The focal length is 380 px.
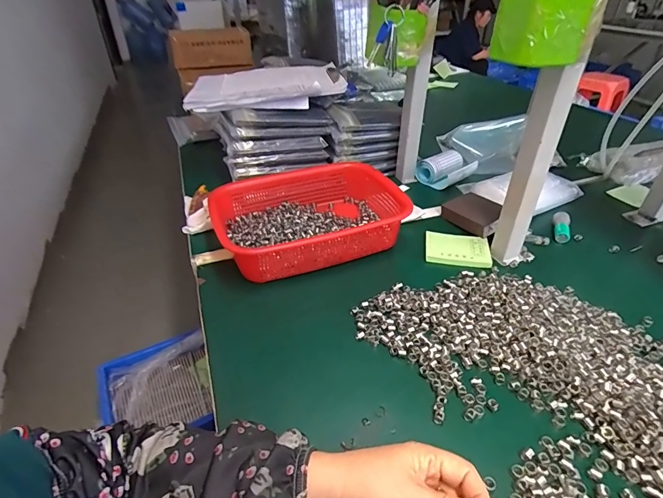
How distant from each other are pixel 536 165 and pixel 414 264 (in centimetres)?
21.3

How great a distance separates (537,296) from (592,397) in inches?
5.65

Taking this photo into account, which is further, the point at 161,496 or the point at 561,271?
the point at 561,271

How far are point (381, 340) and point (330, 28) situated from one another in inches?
85.21

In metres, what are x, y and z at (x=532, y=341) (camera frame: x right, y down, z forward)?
(0.226, 0.104, 0.432)

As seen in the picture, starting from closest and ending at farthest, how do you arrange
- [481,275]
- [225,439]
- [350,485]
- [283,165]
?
[350,485] → [225,439] → [481,275] → [283,165]

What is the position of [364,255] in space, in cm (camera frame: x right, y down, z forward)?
(5.0, 1.0, 58.5)

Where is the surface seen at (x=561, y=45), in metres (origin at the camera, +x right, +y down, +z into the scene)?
(0.228, -0.201, 0.380)

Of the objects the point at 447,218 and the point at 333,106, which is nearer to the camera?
the point at 447,218

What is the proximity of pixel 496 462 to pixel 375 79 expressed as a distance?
1.685 metres

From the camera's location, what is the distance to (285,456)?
0.283m

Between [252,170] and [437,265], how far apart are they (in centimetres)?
39.0

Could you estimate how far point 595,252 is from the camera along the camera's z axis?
622 mm

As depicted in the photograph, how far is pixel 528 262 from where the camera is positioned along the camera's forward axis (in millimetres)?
592

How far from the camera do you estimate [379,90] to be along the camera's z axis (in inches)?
62.25

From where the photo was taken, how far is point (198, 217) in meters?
0.682

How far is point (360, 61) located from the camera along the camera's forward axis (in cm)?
191.4

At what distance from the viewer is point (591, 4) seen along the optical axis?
0.370 m

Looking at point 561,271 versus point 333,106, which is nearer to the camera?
point 561,271

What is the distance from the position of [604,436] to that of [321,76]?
0.814m

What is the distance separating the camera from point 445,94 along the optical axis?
1.788 m

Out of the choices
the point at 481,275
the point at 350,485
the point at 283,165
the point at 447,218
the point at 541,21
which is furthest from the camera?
the point at 283,165

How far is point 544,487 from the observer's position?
0.325 m
